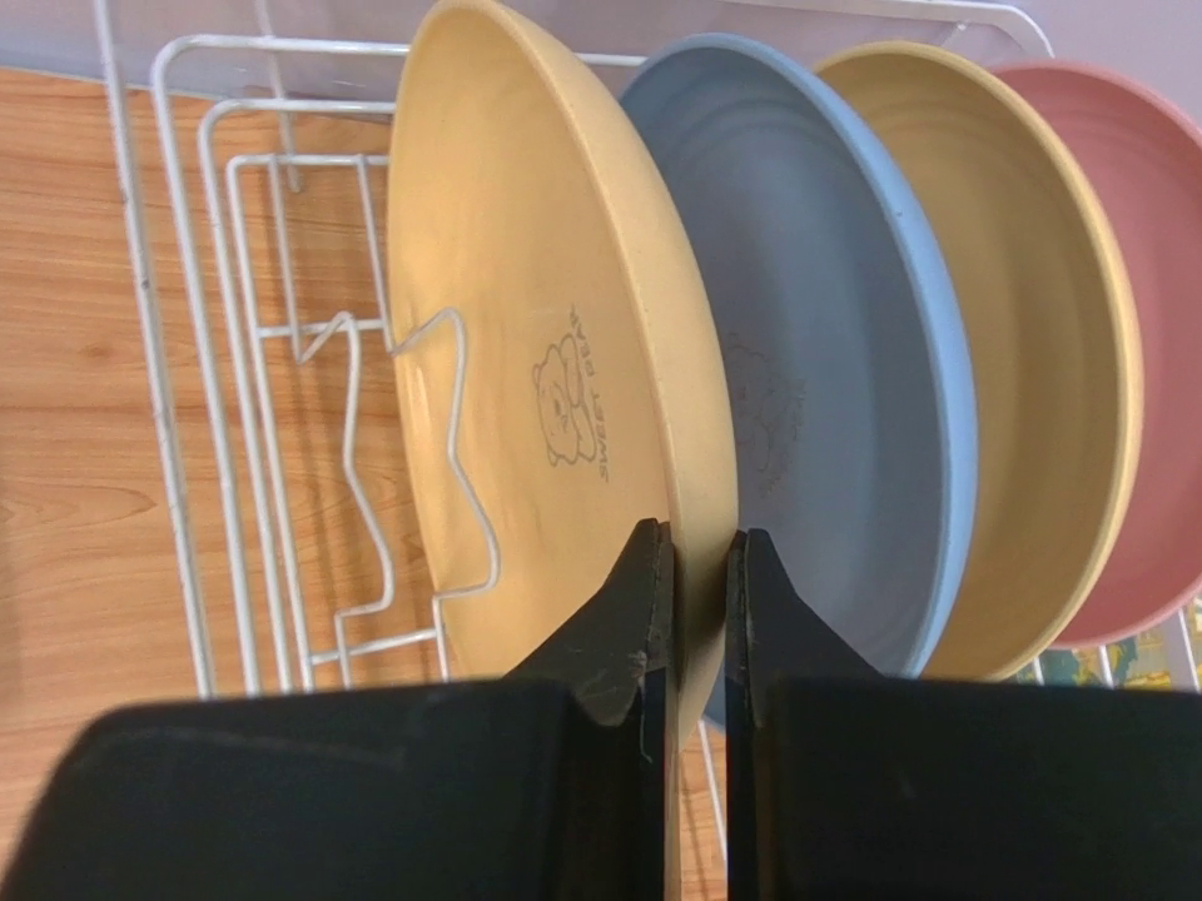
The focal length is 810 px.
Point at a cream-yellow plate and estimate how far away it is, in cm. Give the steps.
Position in the image: (981, 154)
Endpoints: (952, 54), (1055, 637)
Apparent size = √((1055 - 952)² + (637 - 54)²) = 592 px
True size ≈ 15.3 cm
Depth = focal length × true size / apparent size = 810 × 15.3 / 592 = 20.9 cm
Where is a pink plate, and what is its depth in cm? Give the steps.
Position in the image: (1170, 185)
Endpoints: (1133, 82), (1186, 602)
Apparent size = √((1186 - 1133)² + (602 - 82)²) = 523 px
True size ≈ 15.0 cm
Depth = focal length × true size / apparent size = 810 × 15.0 / 523 = 23.2 cm
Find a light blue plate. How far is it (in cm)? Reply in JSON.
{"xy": [835, 314], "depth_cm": 17.5}
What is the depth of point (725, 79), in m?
0.18
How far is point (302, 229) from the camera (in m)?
0.30
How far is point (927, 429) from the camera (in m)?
0.16
